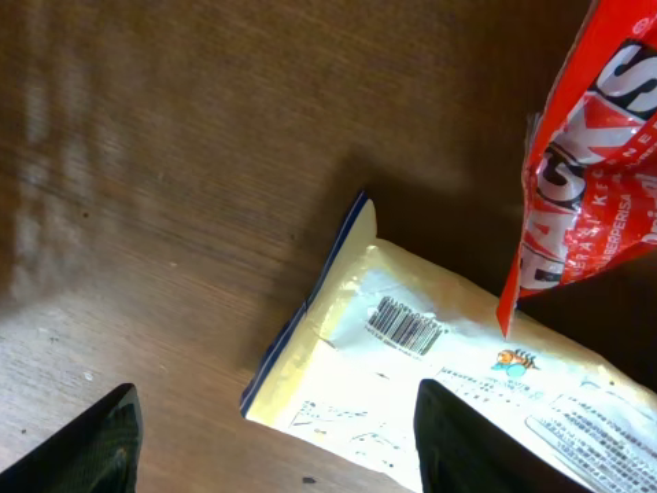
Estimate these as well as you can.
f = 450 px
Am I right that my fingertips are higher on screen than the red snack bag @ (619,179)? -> No.
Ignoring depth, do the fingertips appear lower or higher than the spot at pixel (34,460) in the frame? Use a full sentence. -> The fingertips are higher in the frame.
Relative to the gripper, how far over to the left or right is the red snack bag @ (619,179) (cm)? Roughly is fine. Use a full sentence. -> The sideways correction needed to align the end effector with the red snack bag @ (619,179) is 11cm to the right.
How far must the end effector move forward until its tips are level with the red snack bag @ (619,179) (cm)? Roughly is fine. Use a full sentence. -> In the gripper's forward direction, the gap from the tips to the red snack bag @ (619,179) measures 6cm.
